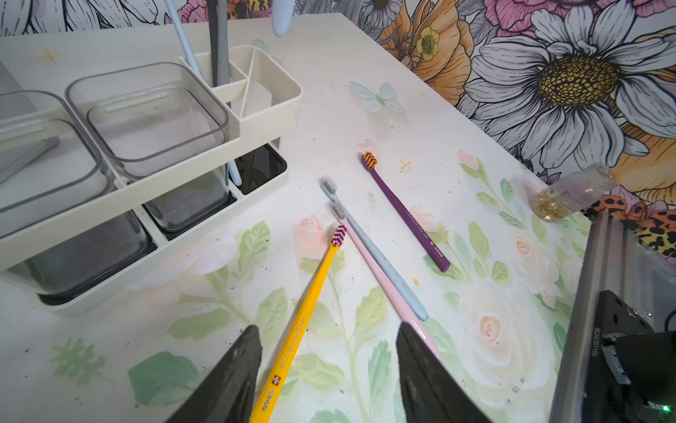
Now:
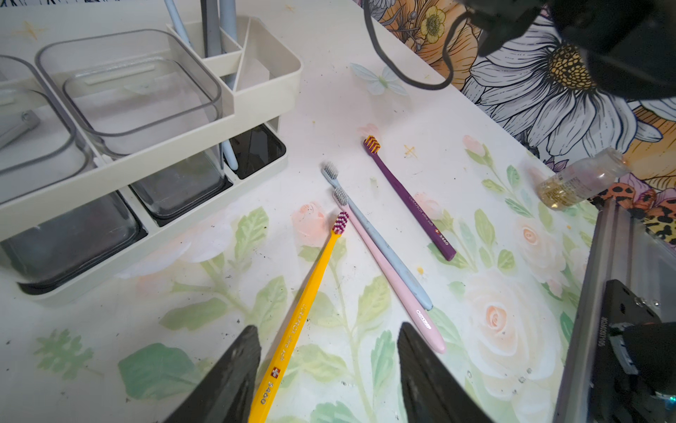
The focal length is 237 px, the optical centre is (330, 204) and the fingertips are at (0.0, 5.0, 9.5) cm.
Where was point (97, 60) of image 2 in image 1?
[117, 90]
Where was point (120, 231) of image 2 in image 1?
[132, 245]
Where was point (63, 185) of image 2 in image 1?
[88, 206]
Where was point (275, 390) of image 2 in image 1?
[276, 397]
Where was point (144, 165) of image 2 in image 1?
[158, 186]
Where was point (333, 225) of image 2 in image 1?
[332, 238]
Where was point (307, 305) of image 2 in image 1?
[306, 315]
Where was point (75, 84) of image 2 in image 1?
[97, 112]
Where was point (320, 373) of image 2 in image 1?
[318, 381]
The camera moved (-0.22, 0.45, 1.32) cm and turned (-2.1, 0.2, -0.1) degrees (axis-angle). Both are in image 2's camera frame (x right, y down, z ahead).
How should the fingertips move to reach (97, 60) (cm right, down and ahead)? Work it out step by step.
Match in image 1: (117, 90)
Lens distortion: small
Corrected for the turn = (117, 90) rotated by (2.1, -0.2, 0.1) degrees = (112, 78)
Disparity in y = 78 - 60 = 18 px
Pixels from centre = 78 - 204 = -126 px
Depth = (focal length * move down - pixels from centre * move ahead) / disparity = (237 * 0.45 - (-126) * 1.32) / 18 = (106.65 - (-166.32)) / 18 = 272.97 / 18 = 15.2 cm
Right of the camera ~ -15.0 cm
Down from the camera ~ -8.7 cm
From the fingertips = (right, down, depth) - fingertips = (-15.0, -8.7, 15.2) - (0.0, 5.0, 9.5) = (-15.0, -13.7, 5.7) cm
Would the fingertips close on that exact spot? no
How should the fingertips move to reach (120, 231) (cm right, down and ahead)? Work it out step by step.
Match in image 1: (132, 245)
Lens distortion: small
Corrected for the turn = (132, 245) rotated by (2.1, -0.2, 0.1) degrees = (132, 236)
Disparity in x = 132 - 120 = 12 px
Pixels from centre = 132 - 330 = -198 px
Depth = (focal length * move right - pixels from centre * move ahead) / disparity = (237 * (-0.22) - (-198) * 1.32) / 12 = (-52.14 - (-261.36)) / 12 = 209.22 / 12 = 17.4 cm
Right of the camera = (x - centre x) * depth / focal length = (120 - 330) * 17.4 / 237 = -15.4 cm
Down from the camera = (y - centre y) * depth / focal length = (231 - 204) * 17.4 / 237 = 2.0 cm
From the fingertips = (right, down, depth) - fingertips = (-15.4, 2.0, 17.4) - (0.0, 5.0, 9.5) = (-15.4, -3.0, 7.9) cm
Would the fingertips close on that exact spot? no
